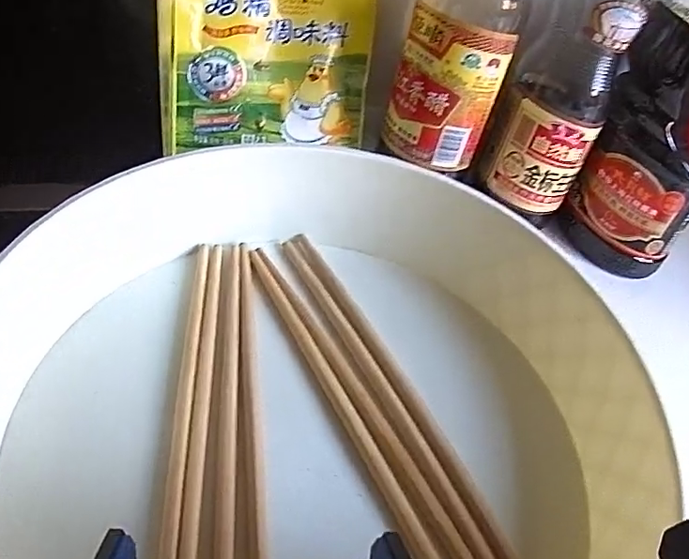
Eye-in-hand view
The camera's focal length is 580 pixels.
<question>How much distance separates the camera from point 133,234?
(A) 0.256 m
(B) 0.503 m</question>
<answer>A</answer>
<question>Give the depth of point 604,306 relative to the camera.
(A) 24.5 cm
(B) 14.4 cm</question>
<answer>A</answer>
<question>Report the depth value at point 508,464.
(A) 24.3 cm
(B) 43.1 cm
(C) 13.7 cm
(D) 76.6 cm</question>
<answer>A</answer>
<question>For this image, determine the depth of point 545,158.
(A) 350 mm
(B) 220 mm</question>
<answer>A</answer>
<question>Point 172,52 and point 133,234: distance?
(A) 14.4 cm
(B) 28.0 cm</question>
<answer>A</answer>
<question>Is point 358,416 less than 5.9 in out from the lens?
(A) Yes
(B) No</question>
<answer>B</answer>
